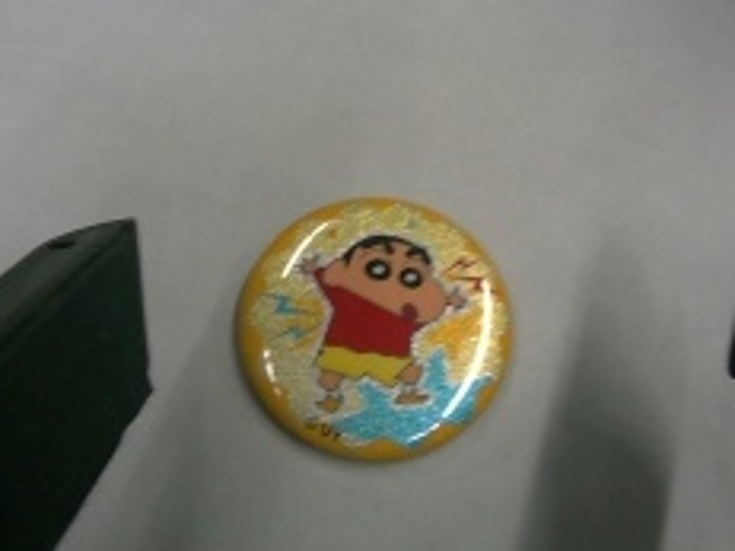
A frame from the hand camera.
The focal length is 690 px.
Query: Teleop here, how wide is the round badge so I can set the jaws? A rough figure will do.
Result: Roughly 4 cm
